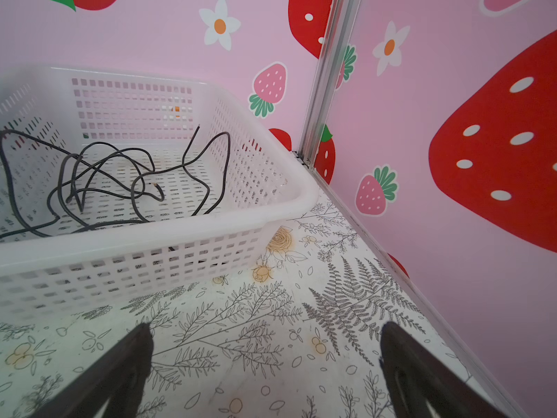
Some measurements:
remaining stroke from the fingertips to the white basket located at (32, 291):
3.9 centimeters
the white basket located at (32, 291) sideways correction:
13.3 centimeters to the left
